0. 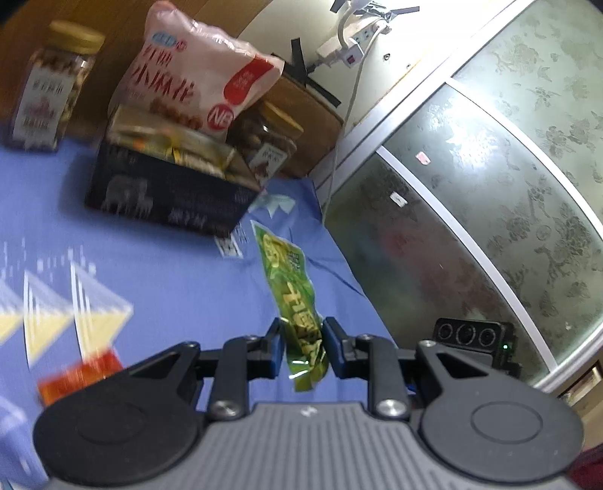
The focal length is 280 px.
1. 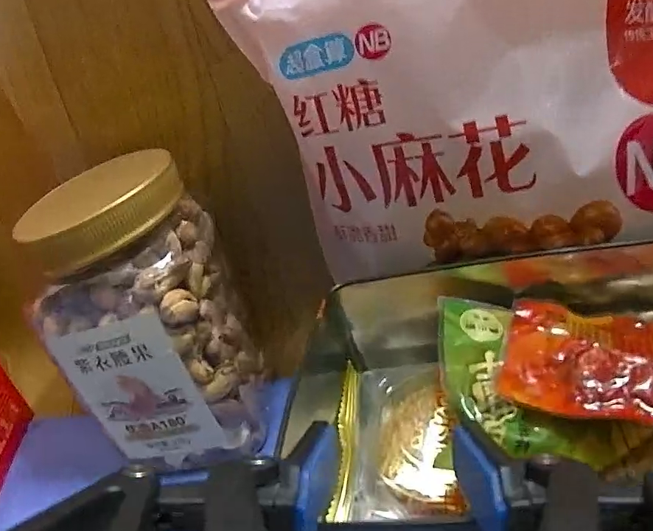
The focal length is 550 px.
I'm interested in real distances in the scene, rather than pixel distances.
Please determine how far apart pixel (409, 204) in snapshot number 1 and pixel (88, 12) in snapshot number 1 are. Around 0.197 m, point to point.
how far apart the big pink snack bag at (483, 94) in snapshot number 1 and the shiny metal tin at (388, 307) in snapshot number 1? I get 0.100 m.
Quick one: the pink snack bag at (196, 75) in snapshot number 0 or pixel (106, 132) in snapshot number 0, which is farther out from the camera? The pink snack bag at (196, 75) in snapshot number 0 is further away.
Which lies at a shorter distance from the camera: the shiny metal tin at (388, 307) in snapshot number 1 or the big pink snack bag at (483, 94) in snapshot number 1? It's the big pink snack bag.
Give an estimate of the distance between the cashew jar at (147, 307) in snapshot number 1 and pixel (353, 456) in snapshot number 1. Roughly 0.110 m in a straight line.
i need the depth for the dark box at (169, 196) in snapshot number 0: 0.274 m.
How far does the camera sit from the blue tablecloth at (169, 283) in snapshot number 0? 0.248 m from the camera.
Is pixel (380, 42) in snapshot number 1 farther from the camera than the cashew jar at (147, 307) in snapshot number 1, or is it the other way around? The cashew jar at (147, 307) in snapshot number 1 sits farther back.
